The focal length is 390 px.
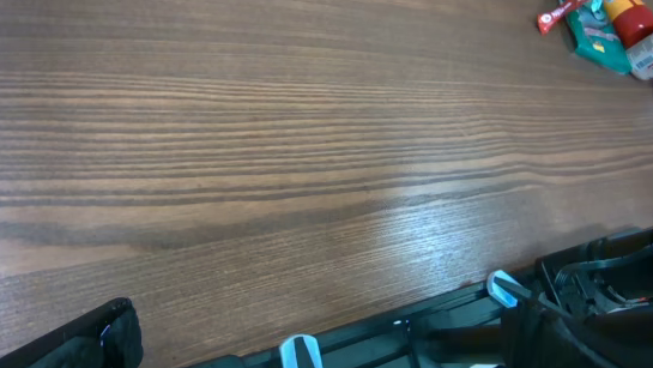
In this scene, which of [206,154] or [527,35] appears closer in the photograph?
[206,154]

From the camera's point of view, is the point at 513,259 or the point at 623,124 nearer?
the point at 513,259

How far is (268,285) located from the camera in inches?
11.71

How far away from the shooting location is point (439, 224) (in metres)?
0.384

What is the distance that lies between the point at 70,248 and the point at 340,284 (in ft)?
0.646

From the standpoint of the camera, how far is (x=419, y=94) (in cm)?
44.7

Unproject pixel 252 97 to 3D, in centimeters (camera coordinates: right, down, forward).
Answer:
(-6.8, -7.9, 35.6)

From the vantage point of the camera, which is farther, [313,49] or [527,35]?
[527,35]

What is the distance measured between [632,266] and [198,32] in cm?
46.9

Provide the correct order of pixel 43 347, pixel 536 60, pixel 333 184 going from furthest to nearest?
1. pixel 536 60
2. pixel 333 184
3. pixel 43 347

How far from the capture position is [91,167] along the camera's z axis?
0.280 m

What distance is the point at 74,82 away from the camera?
29.8 cm

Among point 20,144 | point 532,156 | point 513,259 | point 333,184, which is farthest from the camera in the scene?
point 532,156

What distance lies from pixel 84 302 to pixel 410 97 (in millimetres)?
359

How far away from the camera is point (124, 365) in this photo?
89 mm

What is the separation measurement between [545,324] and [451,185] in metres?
0.341

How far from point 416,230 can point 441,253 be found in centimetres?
3.3

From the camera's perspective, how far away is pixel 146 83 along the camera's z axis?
321mm

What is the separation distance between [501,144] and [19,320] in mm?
480

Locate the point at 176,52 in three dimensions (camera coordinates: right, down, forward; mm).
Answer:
(-133, -118, 344)

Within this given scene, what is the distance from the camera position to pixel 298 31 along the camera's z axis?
0.411 metres

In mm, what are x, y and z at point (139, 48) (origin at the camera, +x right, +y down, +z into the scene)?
(-160, -116, 331)

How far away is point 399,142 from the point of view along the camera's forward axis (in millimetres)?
406
